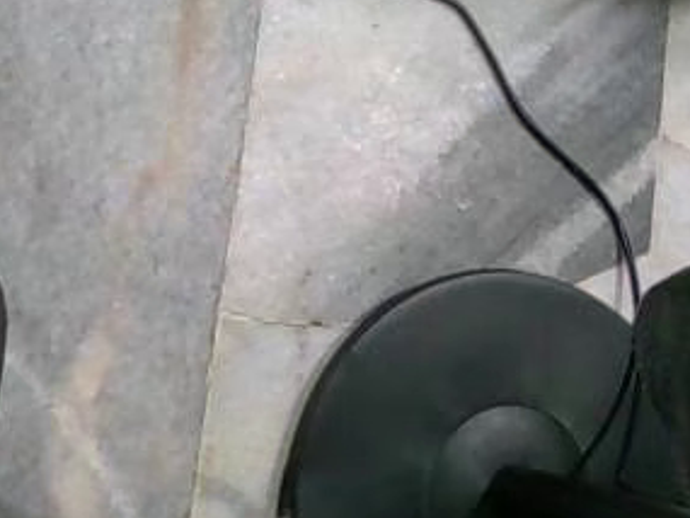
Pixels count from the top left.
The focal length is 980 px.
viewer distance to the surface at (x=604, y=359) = 28in
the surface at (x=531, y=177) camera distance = 29in
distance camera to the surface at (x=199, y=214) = 26in
